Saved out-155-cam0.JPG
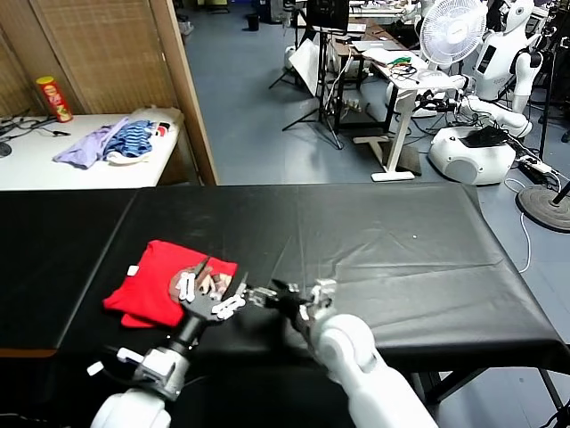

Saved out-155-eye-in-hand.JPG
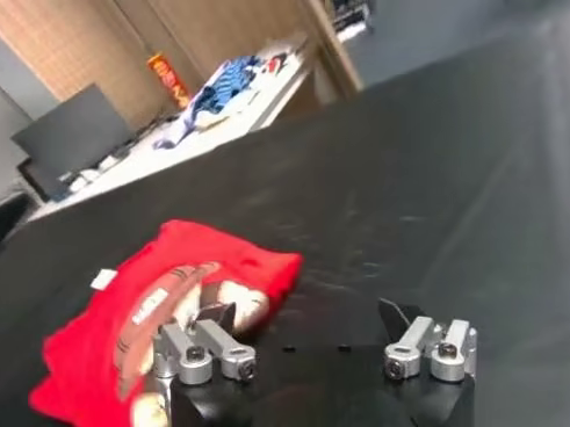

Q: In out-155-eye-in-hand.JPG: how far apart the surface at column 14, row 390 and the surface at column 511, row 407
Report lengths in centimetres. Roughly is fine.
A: 47
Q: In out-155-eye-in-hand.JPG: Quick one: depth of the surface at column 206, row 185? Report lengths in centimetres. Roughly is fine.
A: 65
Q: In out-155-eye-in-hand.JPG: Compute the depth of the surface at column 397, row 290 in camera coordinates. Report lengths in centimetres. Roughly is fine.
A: 28
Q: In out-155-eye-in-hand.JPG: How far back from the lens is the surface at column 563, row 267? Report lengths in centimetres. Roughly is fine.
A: 23
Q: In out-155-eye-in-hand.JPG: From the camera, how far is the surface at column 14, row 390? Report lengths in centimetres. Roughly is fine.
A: 41
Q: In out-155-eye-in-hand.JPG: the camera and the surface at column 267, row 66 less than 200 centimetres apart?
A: Yes
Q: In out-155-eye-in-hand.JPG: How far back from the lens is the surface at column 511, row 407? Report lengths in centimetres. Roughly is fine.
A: 19
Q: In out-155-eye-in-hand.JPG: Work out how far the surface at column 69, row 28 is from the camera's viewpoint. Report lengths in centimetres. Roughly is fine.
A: 169
